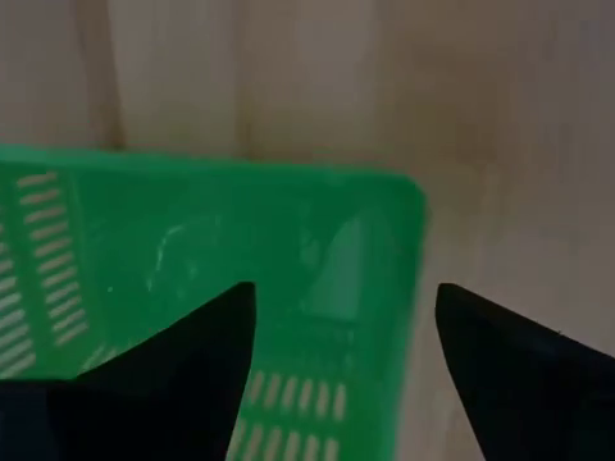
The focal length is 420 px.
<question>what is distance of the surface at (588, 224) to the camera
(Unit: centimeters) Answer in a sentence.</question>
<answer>From where the picture was taken, the surface at (588, 224) is about 14.2 cm away.</answer>
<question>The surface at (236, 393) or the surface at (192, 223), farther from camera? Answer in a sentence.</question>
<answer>Of the surface at (236, 393) and the surface at (192, 223), the one sitting further away is the surface at (192, 223).</answer>
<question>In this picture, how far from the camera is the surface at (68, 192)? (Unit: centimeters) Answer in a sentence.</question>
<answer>The image puts the surface at (68, 192) at a depth of 17.0 cm.</answer>
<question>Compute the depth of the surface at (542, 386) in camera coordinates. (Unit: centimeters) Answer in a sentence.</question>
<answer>The image puts the surface at (542, 386) at a depth of 6.6 cm.</answer>
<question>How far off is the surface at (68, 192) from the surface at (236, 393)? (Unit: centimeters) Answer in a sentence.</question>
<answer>Between the surface at (236, 393) and the surface at (68, 192), the distance is 12.6 cm.</answer>
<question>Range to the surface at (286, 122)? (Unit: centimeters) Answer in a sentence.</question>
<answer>Measured from the camera, the surface at (286, 122) is 15.1 cm away.</answer>
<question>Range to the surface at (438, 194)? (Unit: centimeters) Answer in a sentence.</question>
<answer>From the lens, the surface at (438, 194) is about 14.9 cm away.</answer>
